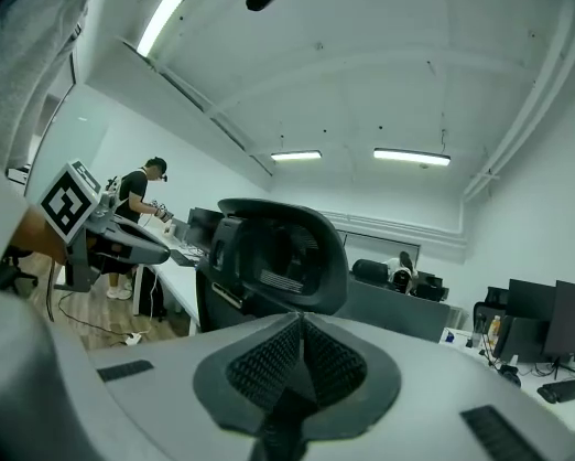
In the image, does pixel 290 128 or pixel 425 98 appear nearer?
pixel 425 98

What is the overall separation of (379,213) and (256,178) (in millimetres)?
3642

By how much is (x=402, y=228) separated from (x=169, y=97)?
19.479ft

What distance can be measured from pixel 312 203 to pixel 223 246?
14.486 ft

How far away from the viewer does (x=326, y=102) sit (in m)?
2.402

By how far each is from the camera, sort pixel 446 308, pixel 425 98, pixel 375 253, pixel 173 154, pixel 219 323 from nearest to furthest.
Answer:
pixel 219 323 < pixel 446 308 < pixel 425 98 < pixel 173 154 < pixel 375 253

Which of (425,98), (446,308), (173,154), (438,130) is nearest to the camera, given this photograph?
(446,308)

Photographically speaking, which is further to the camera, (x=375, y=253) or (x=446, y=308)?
(x=375, y=253)

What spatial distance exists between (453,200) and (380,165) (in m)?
1.870

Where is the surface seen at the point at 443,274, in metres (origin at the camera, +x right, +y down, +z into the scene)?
(3.362, 0.971, 2.690)

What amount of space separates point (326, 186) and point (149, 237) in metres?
4.478

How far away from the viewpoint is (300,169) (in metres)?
4.877

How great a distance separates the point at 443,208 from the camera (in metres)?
2.727

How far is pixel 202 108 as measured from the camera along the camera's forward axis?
10.700ft

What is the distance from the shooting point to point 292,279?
0.863 ft

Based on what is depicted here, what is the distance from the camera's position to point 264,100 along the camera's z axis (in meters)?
2.746

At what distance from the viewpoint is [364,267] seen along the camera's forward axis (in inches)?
66.80

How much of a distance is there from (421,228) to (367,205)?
134.8 cm

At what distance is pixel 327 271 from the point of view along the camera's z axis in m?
0.245

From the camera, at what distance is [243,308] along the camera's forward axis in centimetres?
24.9

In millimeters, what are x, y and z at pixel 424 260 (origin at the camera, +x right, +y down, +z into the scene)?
(3028, 691, 2978)

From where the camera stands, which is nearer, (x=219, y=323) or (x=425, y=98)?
(x=219, y=323)

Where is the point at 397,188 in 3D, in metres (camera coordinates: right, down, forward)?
(2.542, -0.994, 3.340)
